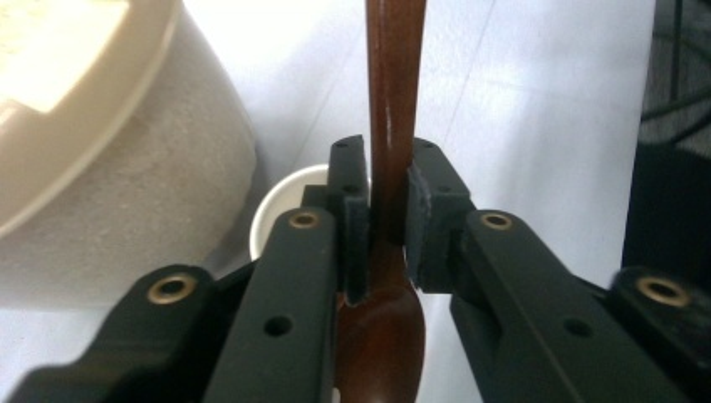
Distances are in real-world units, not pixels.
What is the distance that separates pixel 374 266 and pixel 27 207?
0.325 feet

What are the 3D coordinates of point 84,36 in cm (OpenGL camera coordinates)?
(-7.7, 4.7, -10.3)

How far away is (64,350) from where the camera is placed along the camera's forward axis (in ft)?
0.732

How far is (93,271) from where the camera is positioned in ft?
0.506

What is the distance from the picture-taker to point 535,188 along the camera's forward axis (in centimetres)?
21.7

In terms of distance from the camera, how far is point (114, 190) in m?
0.134

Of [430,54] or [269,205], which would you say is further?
[430,54]

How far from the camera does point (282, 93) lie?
277mm

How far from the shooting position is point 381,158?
0.093 metres

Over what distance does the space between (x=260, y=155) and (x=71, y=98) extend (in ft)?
0.518

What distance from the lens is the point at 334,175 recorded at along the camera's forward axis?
0.311 feet

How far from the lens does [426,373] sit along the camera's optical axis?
0.187 m

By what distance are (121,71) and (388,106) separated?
0.083 m

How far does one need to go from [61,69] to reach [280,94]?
7.20 inches

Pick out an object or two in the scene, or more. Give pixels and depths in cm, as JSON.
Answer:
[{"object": "brown wooden spoon", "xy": [393, 126], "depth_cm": 8.9}]

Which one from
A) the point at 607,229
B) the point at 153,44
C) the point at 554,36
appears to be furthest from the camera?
the point at 554,36

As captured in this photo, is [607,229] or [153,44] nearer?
[153,44]

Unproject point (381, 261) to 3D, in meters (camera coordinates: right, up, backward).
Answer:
(0.007, -0.016, -0.102)
